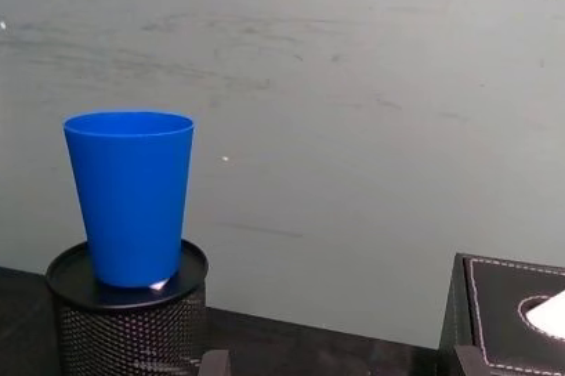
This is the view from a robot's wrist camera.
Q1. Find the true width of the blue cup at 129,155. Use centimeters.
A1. Around 5.0cm.

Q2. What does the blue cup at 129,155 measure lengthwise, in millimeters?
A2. Around 94mm.

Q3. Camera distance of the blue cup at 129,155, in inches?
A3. Around 9.7in.

